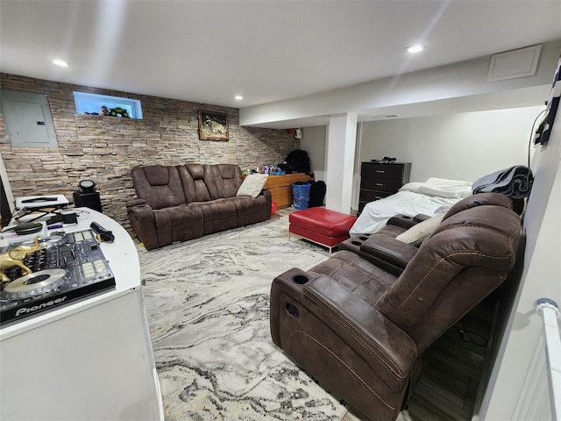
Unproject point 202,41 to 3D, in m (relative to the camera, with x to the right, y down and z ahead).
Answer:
(-0.65, -1.41, 1.89)

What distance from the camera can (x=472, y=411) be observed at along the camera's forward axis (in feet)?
3.93

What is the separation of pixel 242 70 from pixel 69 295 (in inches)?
103

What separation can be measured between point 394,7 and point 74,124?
12.9 ft

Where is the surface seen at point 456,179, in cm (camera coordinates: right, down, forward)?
(320, -57, 412)

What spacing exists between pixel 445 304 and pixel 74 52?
3.35m

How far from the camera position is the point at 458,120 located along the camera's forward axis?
158 inches

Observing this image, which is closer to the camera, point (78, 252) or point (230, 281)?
point (78, 252)

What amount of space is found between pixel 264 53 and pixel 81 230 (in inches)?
80.2

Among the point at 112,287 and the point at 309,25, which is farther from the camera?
the point at 309,25

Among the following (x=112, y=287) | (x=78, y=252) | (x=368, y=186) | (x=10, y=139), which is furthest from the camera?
(x=368, y=186)

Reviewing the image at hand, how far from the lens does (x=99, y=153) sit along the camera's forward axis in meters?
3.34

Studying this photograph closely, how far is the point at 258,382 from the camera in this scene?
1349mm

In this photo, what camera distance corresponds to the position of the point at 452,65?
2334mm

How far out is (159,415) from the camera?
1.04 meters

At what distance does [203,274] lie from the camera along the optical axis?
250cm

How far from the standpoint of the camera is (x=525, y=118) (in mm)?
3426

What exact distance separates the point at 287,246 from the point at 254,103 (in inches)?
112

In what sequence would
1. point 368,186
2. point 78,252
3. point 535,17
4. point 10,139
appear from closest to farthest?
point 78,252 < point 535,17 < point 10,139 < point 368,186

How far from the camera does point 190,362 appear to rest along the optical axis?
4.84 feet

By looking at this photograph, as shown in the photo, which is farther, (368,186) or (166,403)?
(368,186)

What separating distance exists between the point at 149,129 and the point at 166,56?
1894 mm

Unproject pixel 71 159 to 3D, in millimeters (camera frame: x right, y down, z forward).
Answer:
(-2893, -710, 3137)
